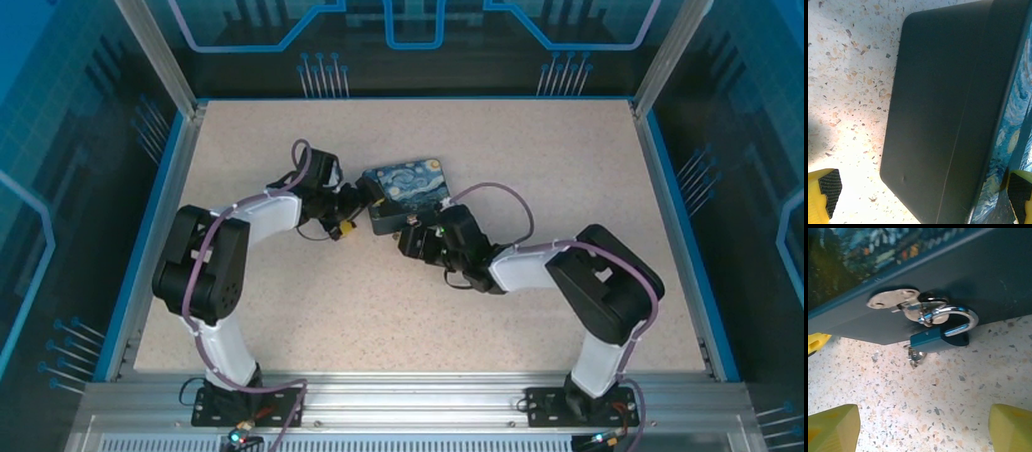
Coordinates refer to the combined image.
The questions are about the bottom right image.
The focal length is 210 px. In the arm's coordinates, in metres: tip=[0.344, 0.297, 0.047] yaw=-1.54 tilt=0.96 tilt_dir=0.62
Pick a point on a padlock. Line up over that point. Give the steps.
Padlock: at (936, 334)
Spot straight below the gripper: (962, 411)
Error right in the picture ≈ 0.003 m
Error up in the picture ≈ 0.038 m
Picture right, in the arm's axes = (cos(yaw), sin(yaw)) = (cos(-1.54), sin(-1.54)) = (0.031, -1.000)
Picture up, in the arm's axes = (-sin(yaw), cos(yaw)) = (1.000, 0.031)
Move = error right × picture right + error up × picture up = 0.003 × (0.031, -1.000) + 0.038 × (1.000, 0.031) = (0.038, -0.002) m
New position = tip + move = (0.344, 0.297) + (0.038, -0.002) = (0.382, 0.295) m
Distance to move = √(0.038² + (-0.002)²) = 0.038 m
Already lined up (within 0.02 m)? 0.038 ≥ 0.02, so no
